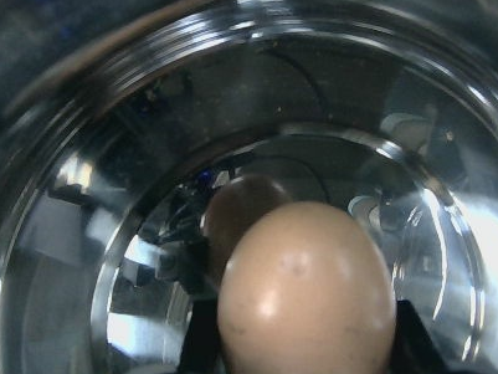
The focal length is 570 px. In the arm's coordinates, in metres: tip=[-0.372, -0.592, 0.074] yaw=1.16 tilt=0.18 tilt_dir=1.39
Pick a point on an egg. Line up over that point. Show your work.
Egg: at (306, 312)
Where the gripper would land: (301, 334)
Offset right in the picture ≈ -0.008 m
Offset up in the picture ≈ 0.021 m
Picture right, in the arm's axes = (cos(yaw), sin(yaw)) = (cos(1.16), sin(1.16)) = (0.399, 0.917)
Picture up, in the arm's axes = (-sin(yaw), cos(yaw)) = (-0.917, 0.399)
Move = offset right * picture right + offset up * picture up = -0.008 * (0.399, 0.917) + 0.021 * (-0.917, 0.399) = (-0.022, 0.001) m
Target = tip + move = (-0.372, -0.592) + (-0.022, 0.001) = (-0.394, -0.591) m
Length of the move = sqrt((-0.022)^2 + 0.001^2) = 0.022 m
Lined up before the move (within 0.02 m)? 0.022 >= 0.02, so no
